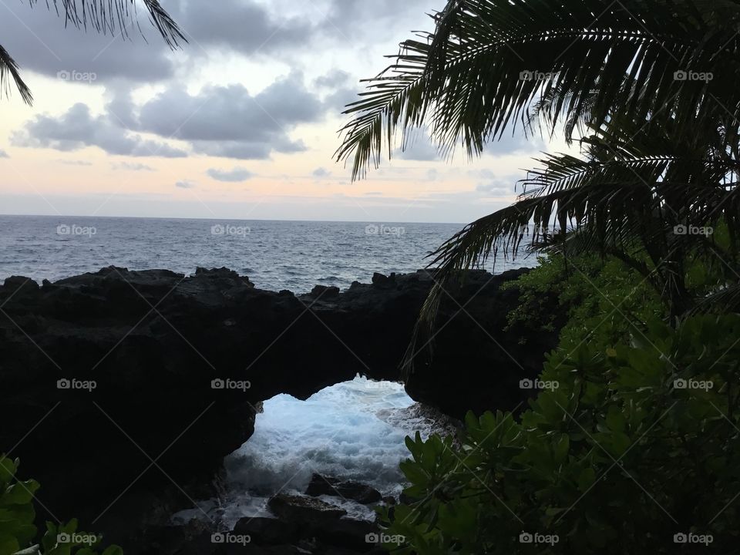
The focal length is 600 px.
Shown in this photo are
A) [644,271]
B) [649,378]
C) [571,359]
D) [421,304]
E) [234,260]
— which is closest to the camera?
[649,378]

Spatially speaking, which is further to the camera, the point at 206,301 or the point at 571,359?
the point at 206,301

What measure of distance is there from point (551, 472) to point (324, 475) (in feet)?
39.6

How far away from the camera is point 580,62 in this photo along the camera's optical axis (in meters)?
3.50

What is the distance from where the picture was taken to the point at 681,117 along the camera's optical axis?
3.27 metres

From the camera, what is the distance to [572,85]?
11.8ft

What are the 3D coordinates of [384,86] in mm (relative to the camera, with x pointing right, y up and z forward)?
(97, 1291, 4070)

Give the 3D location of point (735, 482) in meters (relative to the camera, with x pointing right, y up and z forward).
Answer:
(1.27, -0.71, 2.09)

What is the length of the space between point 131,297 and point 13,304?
1.79 metres

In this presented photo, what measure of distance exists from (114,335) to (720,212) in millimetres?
9274

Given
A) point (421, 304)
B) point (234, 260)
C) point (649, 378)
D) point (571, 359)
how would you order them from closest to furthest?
point (649, 378)
point (571, 359)
point (421, 304)
point (234, 260)

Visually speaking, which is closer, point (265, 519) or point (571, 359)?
point (571, 359)

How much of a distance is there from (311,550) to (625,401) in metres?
8.78

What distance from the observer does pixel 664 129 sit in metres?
4.31

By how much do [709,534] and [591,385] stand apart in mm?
663

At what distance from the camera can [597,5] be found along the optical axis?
3.33m

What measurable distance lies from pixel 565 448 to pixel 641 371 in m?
0.44

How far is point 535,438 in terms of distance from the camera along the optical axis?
2207 millimetres

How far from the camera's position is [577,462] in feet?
7.06

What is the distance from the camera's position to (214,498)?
1239cm

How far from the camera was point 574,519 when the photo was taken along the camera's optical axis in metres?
2.11

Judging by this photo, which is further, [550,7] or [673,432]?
[550,7]

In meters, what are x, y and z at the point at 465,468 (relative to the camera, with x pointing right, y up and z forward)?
(0.35, -0.70, 2.19)
